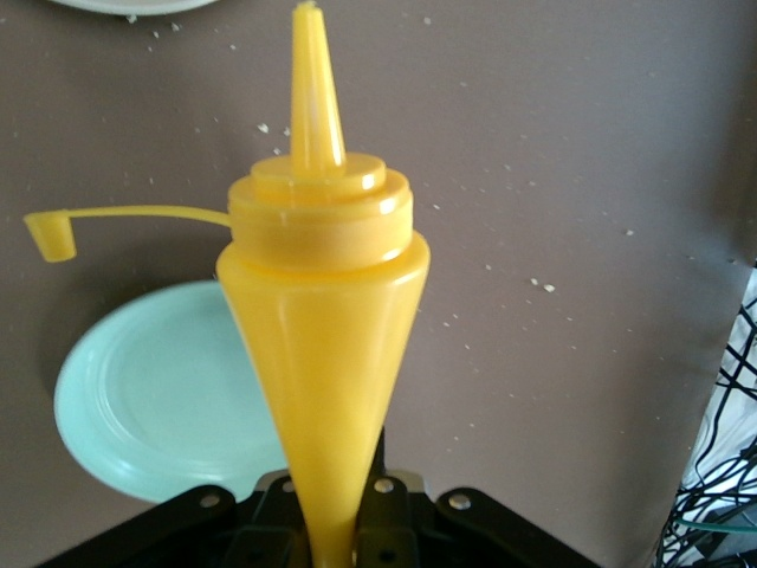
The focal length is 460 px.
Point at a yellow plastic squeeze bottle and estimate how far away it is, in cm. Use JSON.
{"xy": [322, 266], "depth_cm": 8.4}
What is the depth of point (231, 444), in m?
0.356
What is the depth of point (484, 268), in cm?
34.6
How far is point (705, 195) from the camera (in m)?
0.373
